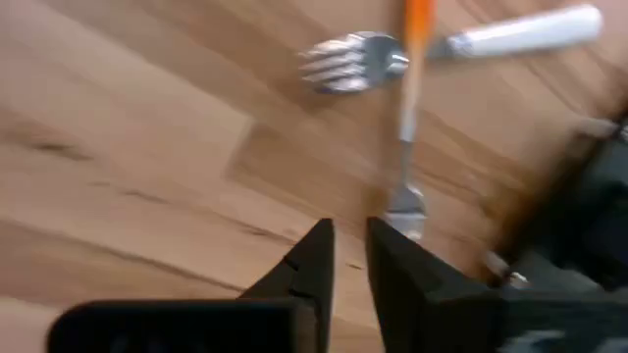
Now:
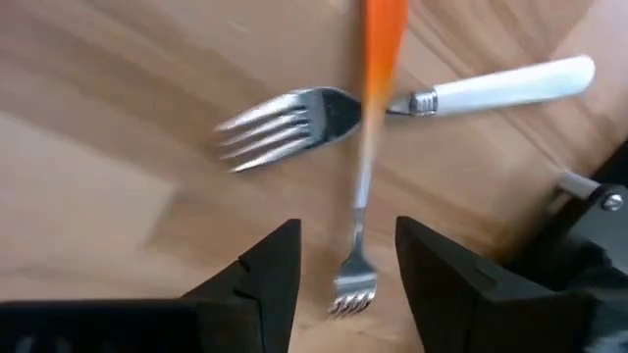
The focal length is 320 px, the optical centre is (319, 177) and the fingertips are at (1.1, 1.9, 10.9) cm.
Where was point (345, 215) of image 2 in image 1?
[393, 152]
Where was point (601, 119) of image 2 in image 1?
[612, 69]
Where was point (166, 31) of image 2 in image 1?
out of view
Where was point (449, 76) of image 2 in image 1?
[471, 22]
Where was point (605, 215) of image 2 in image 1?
[626, 150]
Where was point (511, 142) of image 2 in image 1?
[532, 87]
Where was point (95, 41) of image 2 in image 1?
out of view
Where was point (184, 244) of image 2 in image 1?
[259, 176]
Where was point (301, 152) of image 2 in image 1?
[361, 89]
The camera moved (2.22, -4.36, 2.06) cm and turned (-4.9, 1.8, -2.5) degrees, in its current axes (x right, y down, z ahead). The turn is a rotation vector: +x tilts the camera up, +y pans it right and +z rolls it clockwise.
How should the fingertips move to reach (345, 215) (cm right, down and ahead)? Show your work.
In image 1: (393, 152)
Lens distortion: small
With the camera's turn undone = (393, 152) rotated by (4.9, -1.8, 2.5) degrees = (385, 128)
Parallax in y = 128 − 215 = -87 px
Pixels from centre = 128 − 177 = -49 px
Depth = (focal length × move down − pixels from centre × move ahead) / parallax = (320 × (-4.36) − (-49) × 2.06) / (-87) = (-1395.2 − (-100.94)) / (-87) = -1294.26 / (-87) = 14.9 cm
Right of the camera = (x − centre x) × depth / focal length = (345 − 319) × 14.9 / 320 = 1.2 cm
Down from the camera = (y − centre y) × depth / focal length = (215 − 177) × 14.9 / 320 = 1.8 cm
Offset = (right, down, depth) − fingertips = (1.2, 1.8, 14.9) − (1.1, 1.9, 10.9) = (0.1, -0.1, 4.0) cm
Between the fingers? no
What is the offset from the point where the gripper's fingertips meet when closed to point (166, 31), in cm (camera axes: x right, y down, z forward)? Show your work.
In image 1: out of view, so can't triangulate
Depth ≈ 10.0 cm
Right of the camera = (x − centre x) × depth / focal length = (166 − 319) × 10.0 / 320 = -4.8 cm
Down from the camera = (y − centre y) × depth / focal length = (31 − 177) × 10.0 / 320 = -4.6 cm
Offset = (right, down, depth) − fingertips = (-4.8, -4.6, 10.0) − (1.1, 1.9, 10.9) = (-5.9, -6.5, -0.9) cm
Between the fingers? no
